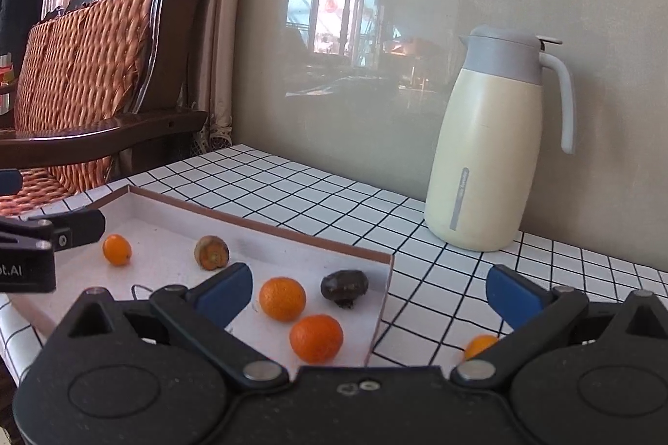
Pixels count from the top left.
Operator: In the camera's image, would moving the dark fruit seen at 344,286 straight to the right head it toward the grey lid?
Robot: Yes
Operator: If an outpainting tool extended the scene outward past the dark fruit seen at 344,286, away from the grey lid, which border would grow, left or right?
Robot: Left
